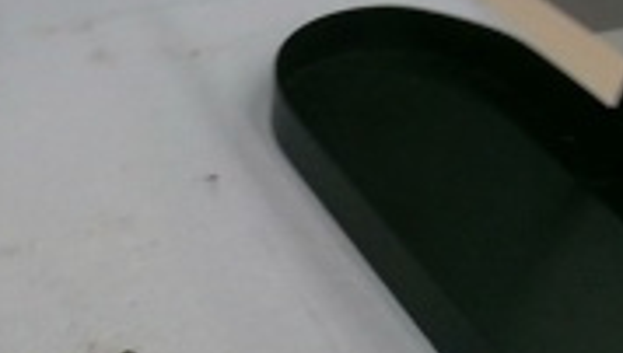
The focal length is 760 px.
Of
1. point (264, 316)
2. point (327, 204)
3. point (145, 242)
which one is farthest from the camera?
point (327, 204)

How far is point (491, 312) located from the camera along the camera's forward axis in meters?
0.322

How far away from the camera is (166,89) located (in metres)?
0.423

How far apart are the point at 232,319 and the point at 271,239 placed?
0.164 ft

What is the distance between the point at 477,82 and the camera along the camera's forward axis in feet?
1.512

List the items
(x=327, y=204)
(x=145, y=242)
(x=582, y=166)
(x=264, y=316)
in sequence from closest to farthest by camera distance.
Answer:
1. (x=264, y=316)
2. (x=145, y=242)
3. (x=327, y=204)
4. (x=582, y=166)

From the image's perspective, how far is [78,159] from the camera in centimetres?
37.0

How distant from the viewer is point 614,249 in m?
0.362

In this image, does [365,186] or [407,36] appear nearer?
[365,186]

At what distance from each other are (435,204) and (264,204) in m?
0.083

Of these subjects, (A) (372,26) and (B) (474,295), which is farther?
(A) (372,26)

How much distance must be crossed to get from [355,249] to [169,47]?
0.189 m

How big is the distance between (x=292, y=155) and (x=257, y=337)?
110 mm

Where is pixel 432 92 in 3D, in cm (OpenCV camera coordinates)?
(6.7, -4.6, 44.7)

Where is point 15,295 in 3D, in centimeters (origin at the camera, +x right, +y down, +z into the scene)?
(-12.1, 4.9, 30.0)

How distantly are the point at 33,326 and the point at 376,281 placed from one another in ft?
0.472

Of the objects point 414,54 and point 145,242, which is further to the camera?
point 414,54

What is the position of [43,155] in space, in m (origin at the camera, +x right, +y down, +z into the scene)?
(-0.132, -0.010, 0.369)

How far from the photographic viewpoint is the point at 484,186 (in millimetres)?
388

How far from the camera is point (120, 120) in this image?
39.8 cm

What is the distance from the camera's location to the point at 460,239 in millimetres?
355

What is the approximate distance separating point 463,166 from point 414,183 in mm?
32

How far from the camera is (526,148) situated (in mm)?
416
